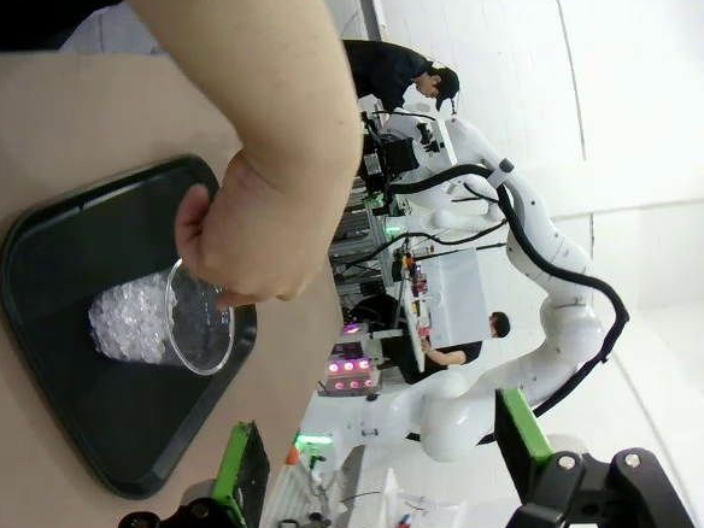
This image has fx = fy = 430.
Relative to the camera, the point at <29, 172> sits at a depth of 271 millimetres.
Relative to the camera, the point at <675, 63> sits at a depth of 2715 millimetres.
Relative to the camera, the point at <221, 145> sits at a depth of 580 millimetres.
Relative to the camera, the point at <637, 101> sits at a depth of 2968 millimetres.
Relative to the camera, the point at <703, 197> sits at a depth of 3013 millimetres.
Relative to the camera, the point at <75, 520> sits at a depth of 253 millimetres.
